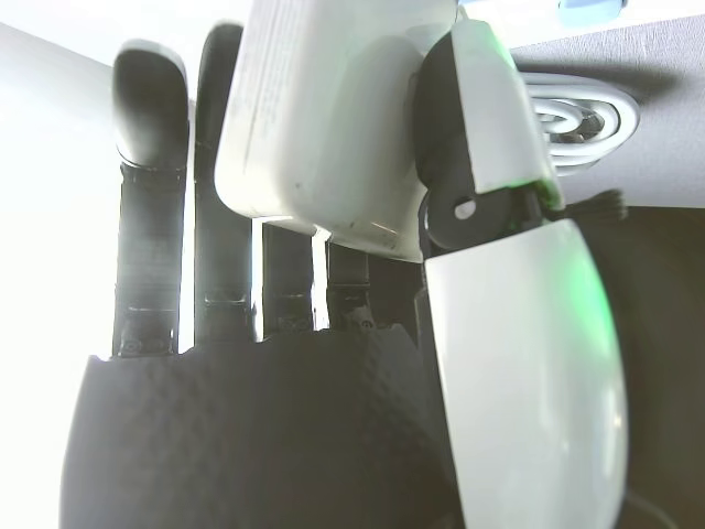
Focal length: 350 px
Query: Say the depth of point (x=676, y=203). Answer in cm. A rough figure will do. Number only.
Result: 43
